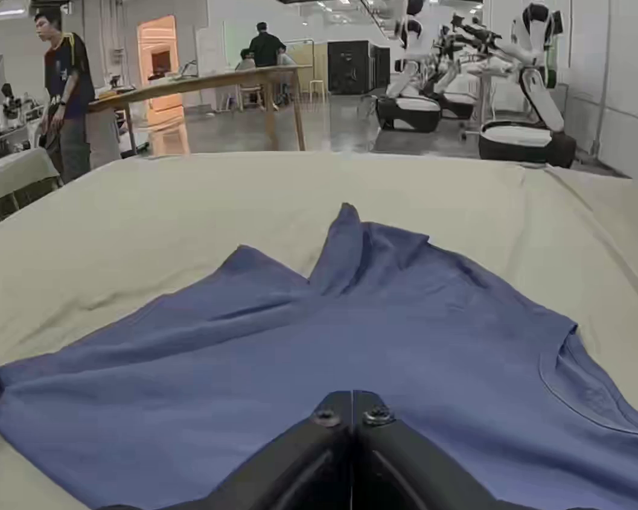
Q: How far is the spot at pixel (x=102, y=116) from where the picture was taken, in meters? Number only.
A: 2.348
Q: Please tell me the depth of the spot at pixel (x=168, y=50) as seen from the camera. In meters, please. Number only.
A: 6.202
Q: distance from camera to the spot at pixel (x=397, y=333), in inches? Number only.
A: 12.3
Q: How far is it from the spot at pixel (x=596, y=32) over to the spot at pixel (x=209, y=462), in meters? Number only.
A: 3.855
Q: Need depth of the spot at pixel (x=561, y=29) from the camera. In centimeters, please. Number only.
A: 157.4
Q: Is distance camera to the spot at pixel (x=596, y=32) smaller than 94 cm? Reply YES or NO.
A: NO
